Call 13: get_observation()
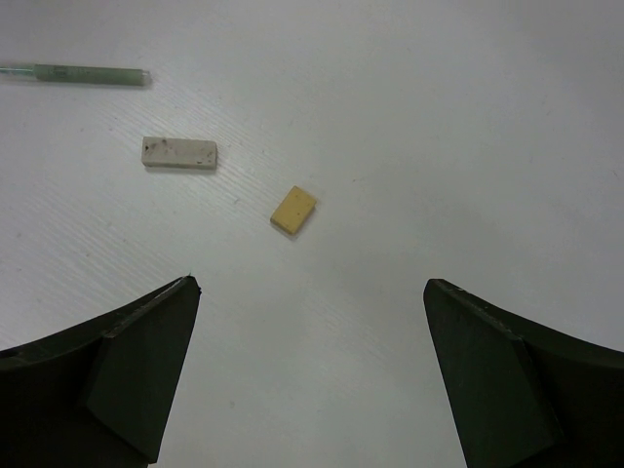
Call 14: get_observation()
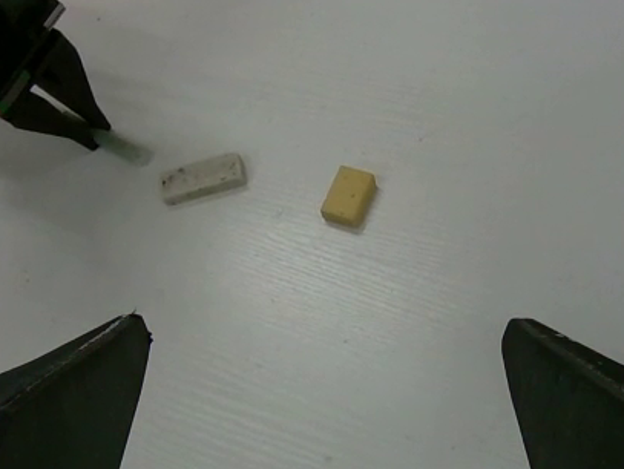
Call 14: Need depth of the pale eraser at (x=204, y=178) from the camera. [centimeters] 37.8 cm
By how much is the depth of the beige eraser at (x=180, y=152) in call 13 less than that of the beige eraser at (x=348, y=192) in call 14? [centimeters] 6.4 cm
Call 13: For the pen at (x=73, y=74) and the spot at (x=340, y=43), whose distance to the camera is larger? the spot at (x=340, y=43)
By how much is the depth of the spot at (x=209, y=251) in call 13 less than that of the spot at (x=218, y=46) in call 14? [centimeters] 15.2 cm
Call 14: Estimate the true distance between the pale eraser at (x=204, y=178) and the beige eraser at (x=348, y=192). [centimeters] 9.3 cm
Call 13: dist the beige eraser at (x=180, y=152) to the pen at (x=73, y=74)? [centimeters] 10.6 cm
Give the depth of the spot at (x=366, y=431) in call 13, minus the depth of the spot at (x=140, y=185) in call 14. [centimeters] -11.9 cm
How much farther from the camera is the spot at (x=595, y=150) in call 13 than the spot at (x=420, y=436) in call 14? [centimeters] 7.1 cm
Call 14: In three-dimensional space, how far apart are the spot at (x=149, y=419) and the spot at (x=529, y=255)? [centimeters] 22.6 cm
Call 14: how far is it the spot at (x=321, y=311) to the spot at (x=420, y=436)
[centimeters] 8.5 cm
